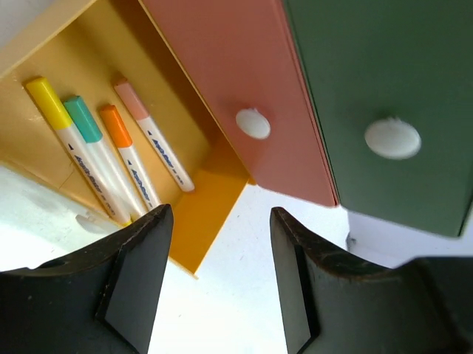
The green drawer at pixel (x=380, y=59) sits 9.6 centimetres from the gripper's fingertips.
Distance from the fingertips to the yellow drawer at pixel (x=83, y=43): 14.4 centimetres.
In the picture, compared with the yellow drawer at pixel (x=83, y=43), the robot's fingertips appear lower.
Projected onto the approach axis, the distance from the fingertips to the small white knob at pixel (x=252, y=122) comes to 4.7 centimetres.
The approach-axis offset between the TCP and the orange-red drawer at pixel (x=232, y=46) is 4.8 centimetres.
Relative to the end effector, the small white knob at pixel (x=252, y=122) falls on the right.
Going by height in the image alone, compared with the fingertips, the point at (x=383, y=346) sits lower.
